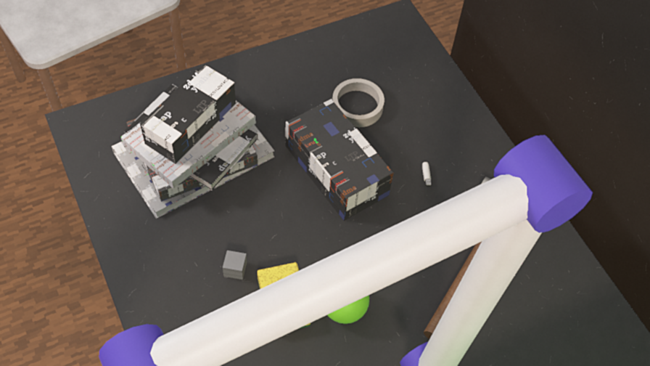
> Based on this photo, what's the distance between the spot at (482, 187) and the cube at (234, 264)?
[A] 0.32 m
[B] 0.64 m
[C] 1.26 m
[B]
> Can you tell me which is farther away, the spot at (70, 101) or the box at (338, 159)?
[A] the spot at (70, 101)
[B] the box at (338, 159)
[A]
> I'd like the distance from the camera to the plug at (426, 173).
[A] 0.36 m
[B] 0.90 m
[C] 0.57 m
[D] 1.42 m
[D]
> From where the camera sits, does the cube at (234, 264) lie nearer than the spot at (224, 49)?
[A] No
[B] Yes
[B]
